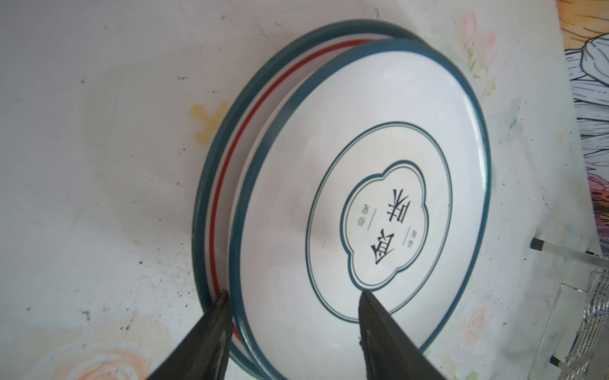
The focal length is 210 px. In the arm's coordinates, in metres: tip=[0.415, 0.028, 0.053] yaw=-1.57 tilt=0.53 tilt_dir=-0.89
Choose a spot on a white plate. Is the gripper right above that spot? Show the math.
White plate: at (362, 206)
Where the gripper would land: (284, 289)
Offset right in the image ≈ 0.049 m
Offset up in the image ≈ 0.034 m
Image right, in the arm's axes = (cos(yaw), sin(yaw)) = (cos(-1.57), sin(-1.57)) = (0.001, -1.000)
Image up, in the arm's axes = (-sin(yaw), cos(yaw)) = (1.000, 0.001)
Move = offset right · image right + offset up · image up = 0.049 · (0.001, -1.000) + 0.034 · (1.000, 0.001) = (0.034, -0.049) m
Target = tip + move = (0.415, 0.028) + (0.034, -0.049) = (0.449, -0.021) m
Distance to move = √(0.034² + (-0.049)²) = 0.060 m
Lined up (within 0.02 m)? 0.060 ≥ 0.02, so no
